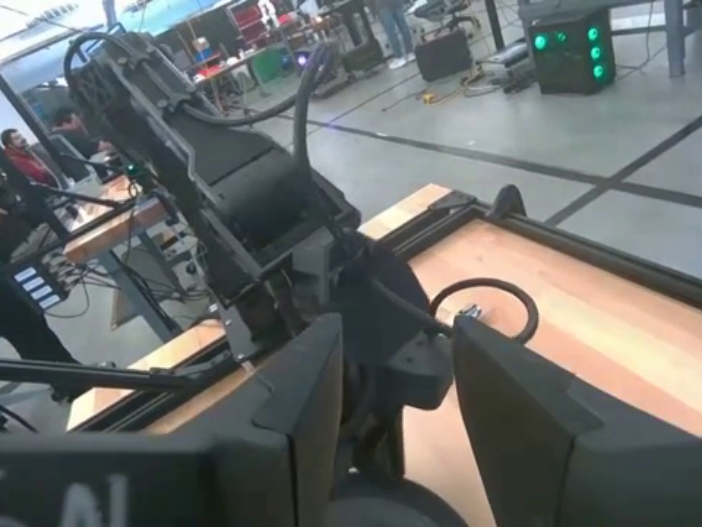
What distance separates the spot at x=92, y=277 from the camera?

6.3 ft

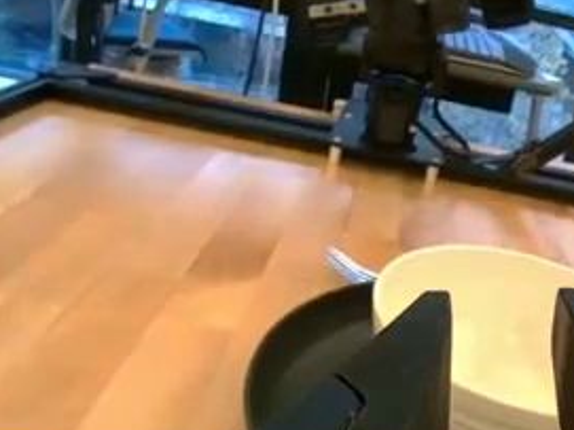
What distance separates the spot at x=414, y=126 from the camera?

2.5 ft

